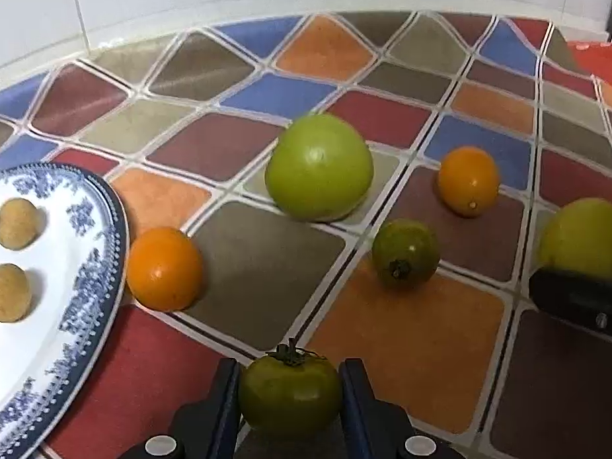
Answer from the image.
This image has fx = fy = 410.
Operator: How wide is the orange at (163, 269), so I know how far to open the claw (cm)?
Robot: 3.1 centimetres
Operator: Work out how far the orange at (163, 269) is from the camera's viewpoint. [cm]
Robot: 14.9 centimetres
